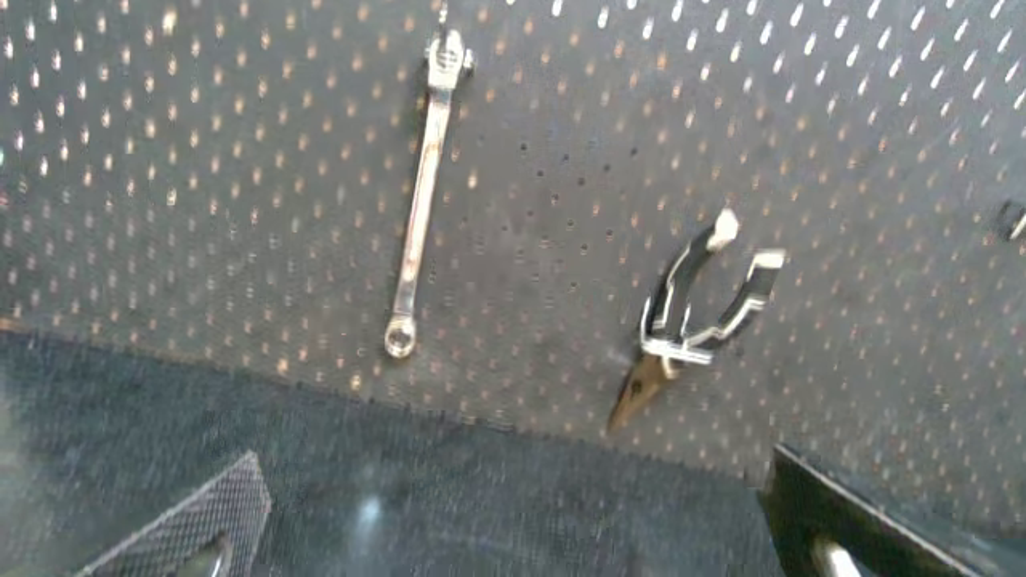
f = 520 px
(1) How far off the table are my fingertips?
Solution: about 0.178 meters
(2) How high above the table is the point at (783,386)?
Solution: about 0.079 meters
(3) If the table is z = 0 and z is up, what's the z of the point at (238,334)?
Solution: about 0.031 meters
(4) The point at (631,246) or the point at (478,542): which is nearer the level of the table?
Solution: the point at (478,542)
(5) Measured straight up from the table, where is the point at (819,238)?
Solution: about 0.185 meters
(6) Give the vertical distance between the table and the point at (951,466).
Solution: about 0.046 meters
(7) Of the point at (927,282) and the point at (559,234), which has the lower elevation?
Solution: the point at (559,234)
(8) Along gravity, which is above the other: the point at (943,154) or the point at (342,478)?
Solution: the point at (943,154)
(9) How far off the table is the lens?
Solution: about 0.250 meters
